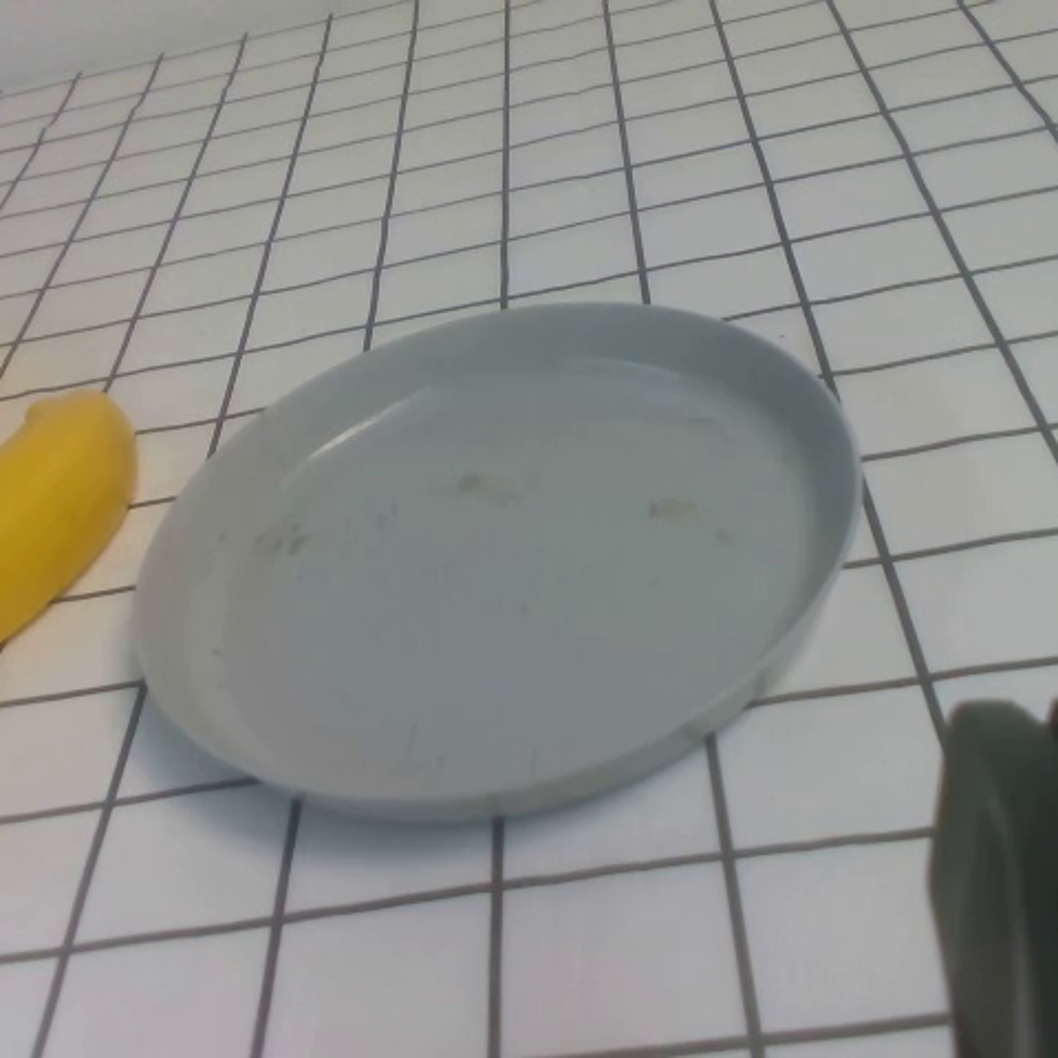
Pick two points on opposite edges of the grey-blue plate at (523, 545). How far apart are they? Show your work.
Actual size: about 18.6 cm
Edge pixels: (148, 683), (855, 447)
Apparent size = sqrt((855 - 148)^2 + (683 - 447)^2) = 745 px
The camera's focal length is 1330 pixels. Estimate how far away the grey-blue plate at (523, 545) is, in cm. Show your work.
Depth = focal length * actual size / apparent size = 1330 * 18.6 / 745 = 33.2 cm
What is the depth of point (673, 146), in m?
0.521
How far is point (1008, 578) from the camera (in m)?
0.317
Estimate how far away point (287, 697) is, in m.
0.339
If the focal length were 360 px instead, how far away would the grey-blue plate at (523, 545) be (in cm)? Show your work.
Depth = focal length * actual size / apparent size = 360 * 18.6 / 745 = 9.0 cm
